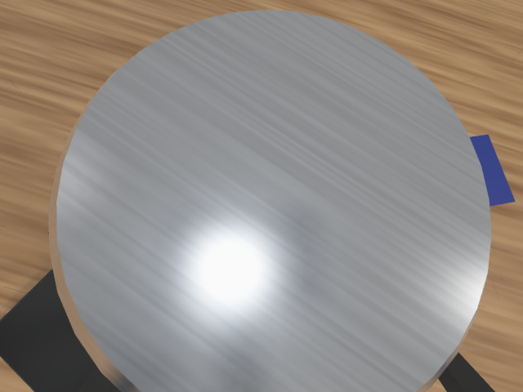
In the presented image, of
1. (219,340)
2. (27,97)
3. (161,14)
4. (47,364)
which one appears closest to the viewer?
(219,340)

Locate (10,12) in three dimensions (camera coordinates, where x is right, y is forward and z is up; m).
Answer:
(-0.174, 0.165, 0.127)

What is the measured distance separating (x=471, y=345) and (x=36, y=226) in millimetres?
259

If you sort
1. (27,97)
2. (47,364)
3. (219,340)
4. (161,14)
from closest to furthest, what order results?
(219,340) → (47,364) → (27,97) → (161,14)

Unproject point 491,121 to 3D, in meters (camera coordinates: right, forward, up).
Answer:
(0.167, 0.173, 0.054)

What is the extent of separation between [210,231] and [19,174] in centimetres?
17.5

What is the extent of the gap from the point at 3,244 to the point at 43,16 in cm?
15.6

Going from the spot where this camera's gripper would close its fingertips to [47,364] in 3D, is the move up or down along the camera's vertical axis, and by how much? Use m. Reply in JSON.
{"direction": "down", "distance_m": 0.046}

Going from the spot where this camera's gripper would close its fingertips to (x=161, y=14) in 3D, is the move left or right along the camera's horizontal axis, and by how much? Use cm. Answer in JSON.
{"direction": "left", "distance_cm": 7.8}

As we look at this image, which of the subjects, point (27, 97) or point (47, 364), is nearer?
point (47, 364)

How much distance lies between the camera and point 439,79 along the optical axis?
178mm

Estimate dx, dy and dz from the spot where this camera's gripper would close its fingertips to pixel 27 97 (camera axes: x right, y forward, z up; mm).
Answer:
(-155, 65, 97)

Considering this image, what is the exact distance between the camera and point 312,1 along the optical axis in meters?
0.186

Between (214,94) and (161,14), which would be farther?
(161,14)

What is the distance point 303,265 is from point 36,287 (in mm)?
154

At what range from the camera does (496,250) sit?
0.152 m

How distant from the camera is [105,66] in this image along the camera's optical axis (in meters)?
0.161

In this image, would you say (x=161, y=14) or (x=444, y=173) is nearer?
(x=444, y=173)

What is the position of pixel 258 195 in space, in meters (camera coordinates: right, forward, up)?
(0.000, 0.036, 0.000)

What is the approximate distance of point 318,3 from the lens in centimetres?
18.6

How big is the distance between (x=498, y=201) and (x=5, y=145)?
277 mm

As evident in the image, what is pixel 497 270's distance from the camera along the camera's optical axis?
0.149 meters

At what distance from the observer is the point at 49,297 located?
0.397 ft

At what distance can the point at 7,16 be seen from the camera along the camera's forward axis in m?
0.165

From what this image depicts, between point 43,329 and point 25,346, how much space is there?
0.034 ft

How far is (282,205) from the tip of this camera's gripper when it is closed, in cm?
6.1

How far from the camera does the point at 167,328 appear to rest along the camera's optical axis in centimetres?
3.1
